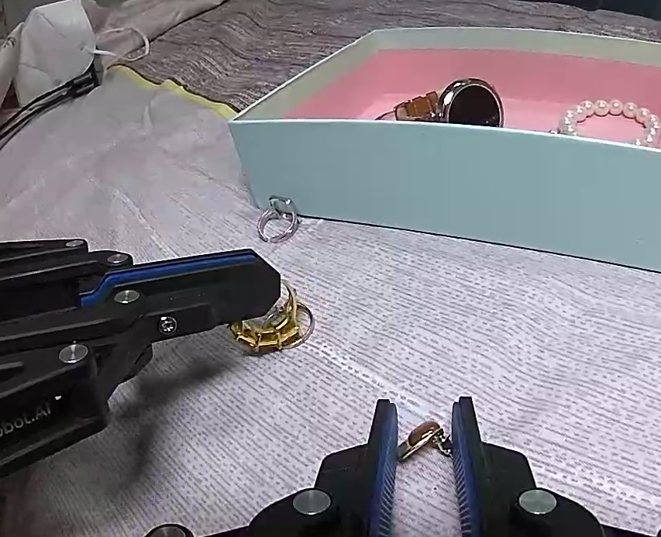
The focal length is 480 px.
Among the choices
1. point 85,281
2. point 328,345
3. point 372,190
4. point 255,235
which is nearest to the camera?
point 85,281

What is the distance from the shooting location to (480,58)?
0.264m

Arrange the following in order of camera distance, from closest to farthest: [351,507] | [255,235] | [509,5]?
1. [351,507]
2. [255,235]
3. [509,5]

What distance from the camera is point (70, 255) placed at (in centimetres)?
14.7

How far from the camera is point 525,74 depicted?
0.834 feet

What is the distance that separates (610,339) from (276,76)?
1.113 feet

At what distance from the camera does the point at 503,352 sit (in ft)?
0.441

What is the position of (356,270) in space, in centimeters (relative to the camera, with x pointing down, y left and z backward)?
(0.1, -1.0, -18.1)

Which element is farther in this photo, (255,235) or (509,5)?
(509,5)

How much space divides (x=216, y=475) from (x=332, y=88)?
0.214 m

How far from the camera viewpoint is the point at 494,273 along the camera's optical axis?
0.526 feet

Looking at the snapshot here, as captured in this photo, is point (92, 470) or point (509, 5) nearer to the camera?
point (92, 470)

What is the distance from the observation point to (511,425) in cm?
11.6

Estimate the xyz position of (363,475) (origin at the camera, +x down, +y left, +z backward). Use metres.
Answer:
(0.041, -0.005, -0.089)

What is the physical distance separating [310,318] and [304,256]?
0.119 ft

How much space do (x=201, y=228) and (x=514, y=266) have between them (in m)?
0.146

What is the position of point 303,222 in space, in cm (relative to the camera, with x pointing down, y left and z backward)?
(-2.1, 1.3, -21.6)

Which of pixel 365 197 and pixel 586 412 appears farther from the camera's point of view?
pixel 365 197

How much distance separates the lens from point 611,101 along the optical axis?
232 millimetres

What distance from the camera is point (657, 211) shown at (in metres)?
0.126

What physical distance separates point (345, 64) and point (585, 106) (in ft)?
0.474

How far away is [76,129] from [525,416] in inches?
16.92

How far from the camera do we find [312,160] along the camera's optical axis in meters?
0.194
